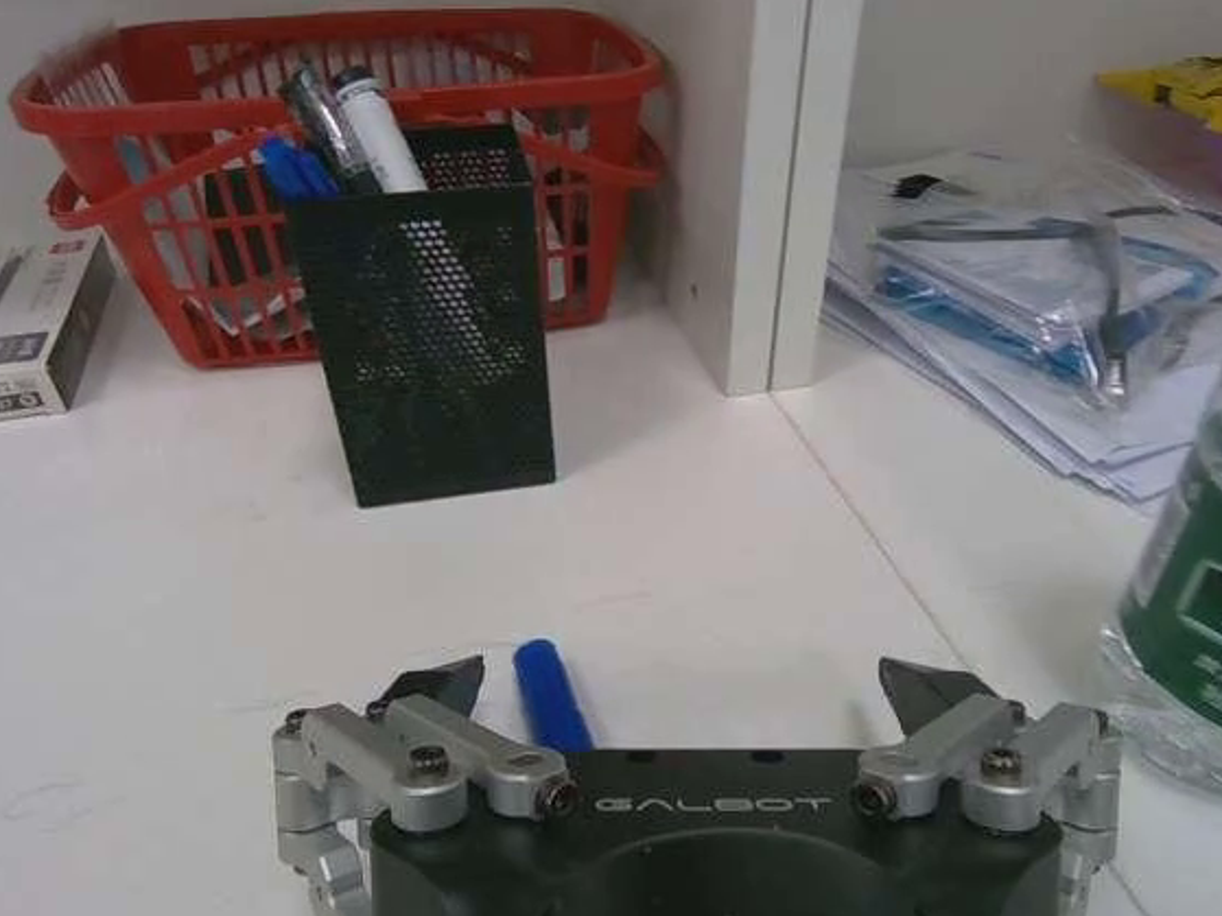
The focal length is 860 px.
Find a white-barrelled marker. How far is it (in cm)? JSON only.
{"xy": [379, 132], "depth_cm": 28.2}
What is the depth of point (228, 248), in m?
0.338
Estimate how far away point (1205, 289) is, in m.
0.401
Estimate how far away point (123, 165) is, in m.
0.309
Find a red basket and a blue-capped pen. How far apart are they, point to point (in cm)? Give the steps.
Red basket: at (160, 112), depth ≈ 29.4 cm
Blue-capped pen: at (547, 698), depth ≈ 22.2 cm
Gap in the image plane ≈ 23.3 cm
Depth gap = 29.4 - 22.2 = 7.2 cm
Total distance = √(gap in the image plane² + depth gap²) = √(23.3² + 7.2²) = 24.4 cm
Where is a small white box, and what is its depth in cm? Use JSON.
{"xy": [18, 326], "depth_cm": 36.4}
